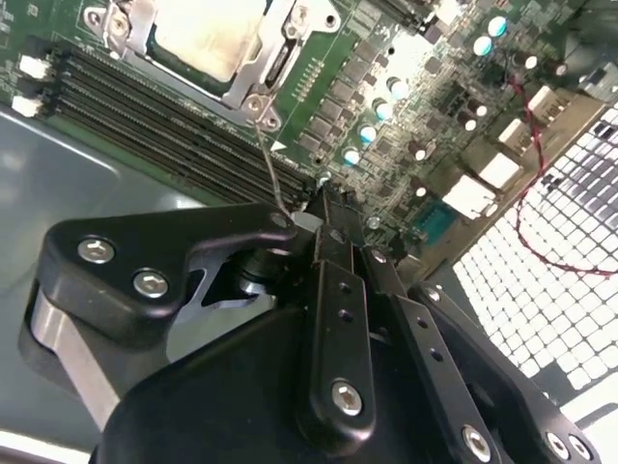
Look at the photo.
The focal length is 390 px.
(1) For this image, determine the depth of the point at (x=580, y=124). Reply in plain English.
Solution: About 16.9 cm.
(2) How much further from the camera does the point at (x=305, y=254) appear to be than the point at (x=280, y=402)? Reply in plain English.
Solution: Close to 5.1 cm.
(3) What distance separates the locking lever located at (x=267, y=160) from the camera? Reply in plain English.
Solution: Depth: 21.0 cm.
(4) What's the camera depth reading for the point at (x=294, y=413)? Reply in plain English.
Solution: Somewhere near 6.3 cm.
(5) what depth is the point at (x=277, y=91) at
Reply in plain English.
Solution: Around 19.0 cm.
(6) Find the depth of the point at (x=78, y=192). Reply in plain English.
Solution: Looks like 18.7 cm.
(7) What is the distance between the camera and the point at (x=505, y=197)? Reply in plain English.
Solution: The depth is 19.0 cm.
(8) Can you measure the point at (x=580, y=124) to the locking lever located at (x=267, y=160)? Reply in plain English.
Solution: About 15.0 cm apart.
